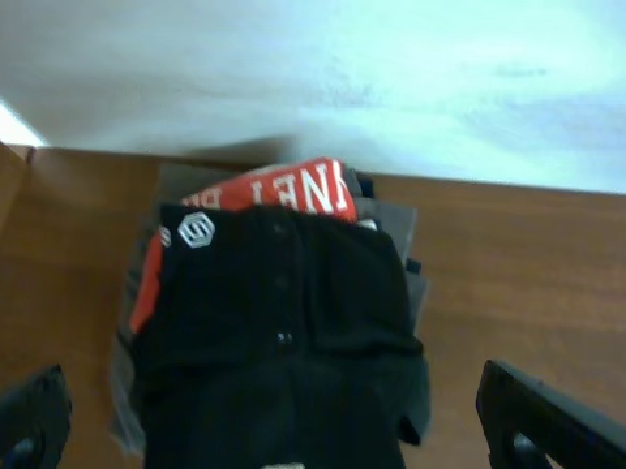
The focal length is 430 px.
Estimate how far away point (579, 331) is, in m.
0.406
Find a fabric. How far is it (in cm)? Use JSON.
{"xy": [305, 186], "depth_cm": 35.4}
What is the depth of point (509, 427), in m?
0.083
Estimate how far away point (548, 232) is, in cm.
44.4
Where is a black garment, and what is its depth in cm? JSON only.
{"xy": [282, 375], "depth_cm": 26.7}
